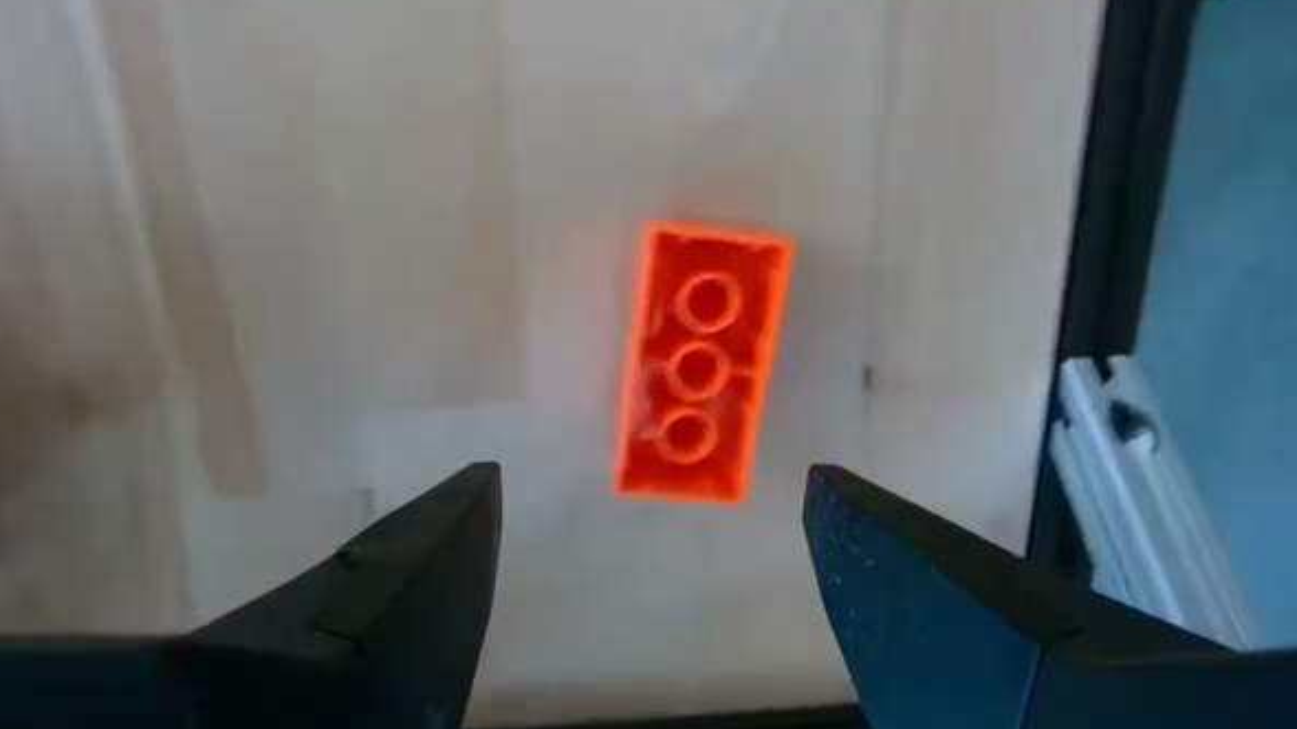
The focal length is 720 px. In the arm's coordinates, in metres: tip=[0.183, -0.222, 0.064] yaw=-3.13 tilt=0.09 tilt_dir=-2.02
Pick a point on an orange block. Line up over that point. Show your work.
Orange block: pixel (707, 316)
Where the gripper would land: (633, 378)
Error right in the image: about 0.018 m
Error up in the image: about 0.015 m
Image right, in the arm's axes = (cos(yaw), sin(yaw)) = (cos(-3.13), sin(-3.13)) = (-1.000, -0.012)
Image up, in the arm's axes = (-sin(yaw), cos(yaw)) = (0.012, -1.000)
Move = error right * image right + error up * image up = 0.018 * (-1.000, -0.012) + 0.015 * (0.012, -1.000) = (-0.018, -0.015) m
Goal = tip + move = (0.183, -0.222) + (-0.018, -0.015) = (0.165, -0.237) m
Distance to move = sqrt((-0.018)^2 + (-0.015)^2) = 0.023 m
Already lined up (within 0.02 m)? 0.023 >= 0.02, so no
